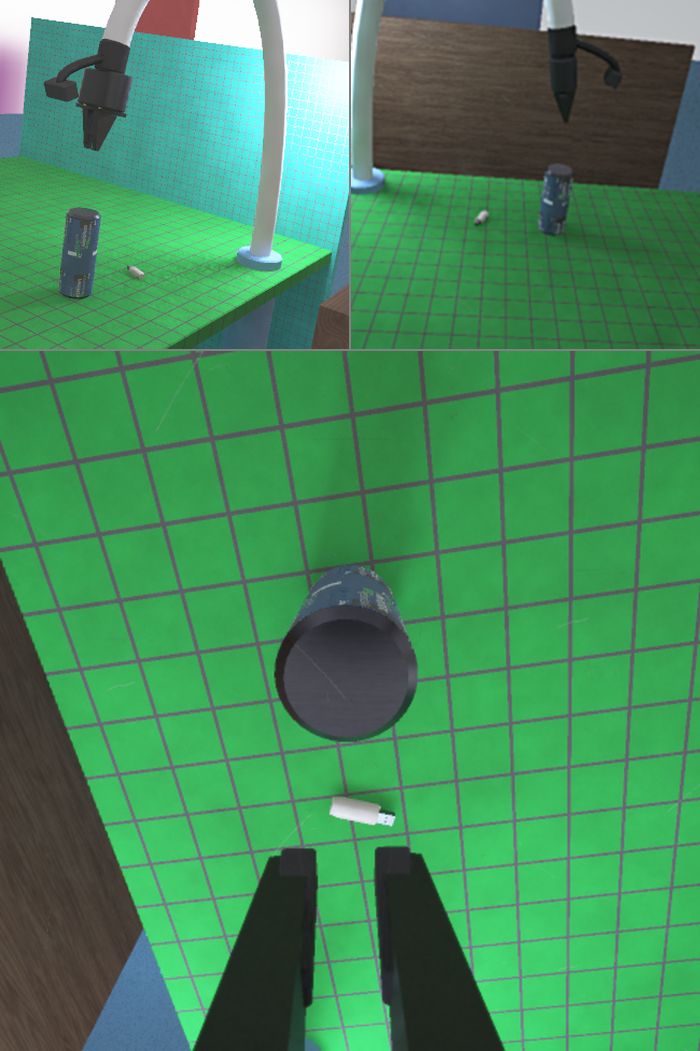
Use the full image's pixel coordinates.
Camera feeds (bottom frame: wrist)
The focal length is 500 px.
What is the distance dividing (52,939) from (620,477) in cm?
87.6

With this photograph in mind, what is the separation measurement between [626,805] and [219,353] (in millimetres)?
376

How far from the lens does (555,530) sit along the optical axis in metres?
0.289

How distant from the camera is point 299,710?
0.612ft

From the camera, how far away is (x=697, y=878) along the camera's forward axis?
377 mm

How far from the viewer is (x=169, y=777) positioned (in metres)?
0.351

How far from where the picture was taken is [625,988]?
419mm

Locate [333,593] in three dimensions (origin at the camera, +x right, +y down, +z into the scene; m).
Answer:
(-0.007, -0.043, 0.202)

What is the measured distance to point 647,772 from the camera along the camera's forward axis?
0.345 metres

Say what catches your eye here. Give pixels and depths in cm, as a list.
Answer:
- can (347, 659): 17.9 cm
- plug (361, 811): 34.6 cm

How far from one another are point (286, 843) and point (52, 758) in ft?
1.936

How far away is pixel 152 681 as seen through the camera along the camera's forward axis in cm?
32.6

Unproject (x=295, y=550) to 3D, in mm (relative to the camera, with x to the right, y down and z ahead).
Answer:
(-32, -88, 295)

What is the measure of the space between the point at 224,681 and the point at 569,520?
0.228 meters

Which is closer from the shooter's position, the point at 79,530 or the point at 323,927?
the point at 79,530

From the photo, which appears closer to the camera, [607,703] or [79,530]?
[79,530]

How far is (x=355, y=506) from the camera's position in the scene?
286 mm
